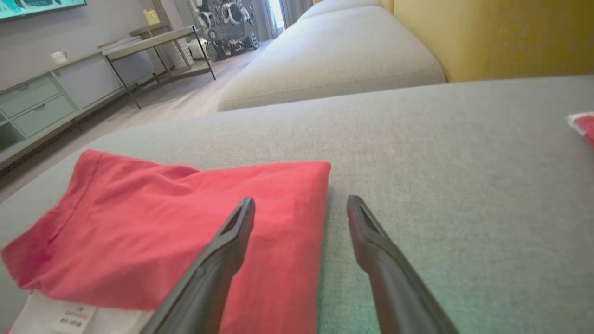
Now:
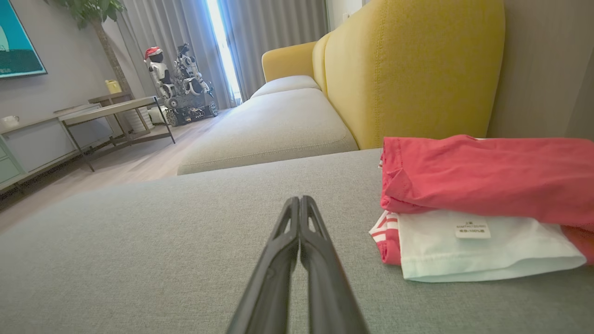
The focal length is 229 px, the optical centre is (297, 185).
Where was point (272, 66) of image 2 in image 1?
out of view
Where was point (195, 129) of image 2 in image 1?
[235, 64]
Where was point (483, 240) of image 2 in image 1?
out of view
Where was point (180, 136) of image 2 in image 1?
[220, 71]
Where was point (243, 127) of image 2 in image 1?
[292, 53]
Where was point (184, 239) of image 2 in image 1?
hidden
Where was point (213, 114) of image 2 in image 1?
[254, 46]
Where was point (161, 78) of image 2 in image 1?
[199, 5]
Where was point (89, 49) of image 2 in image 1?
out of view
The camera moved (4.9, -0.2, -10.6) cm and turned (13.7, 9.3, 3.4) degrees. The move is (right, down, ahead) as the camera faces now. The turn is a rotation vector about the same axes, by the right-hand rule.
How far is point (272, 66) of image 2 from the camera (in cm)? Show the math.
In image 1: out of view, so can't triangulate
Estimated depth ≈ 270.5 cm
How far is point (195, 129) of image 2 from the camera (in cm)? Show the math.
In image 1: (235, 64)
Lens distortion: small
Without the rotation = (235, 64) rotated by (-13.7, -9.3, -3.4) degrees = (195, 127)
Parallax in y = 127 − 129 = -2 px, too small to triangulate
Estimated depth ≈ 273.5 cm
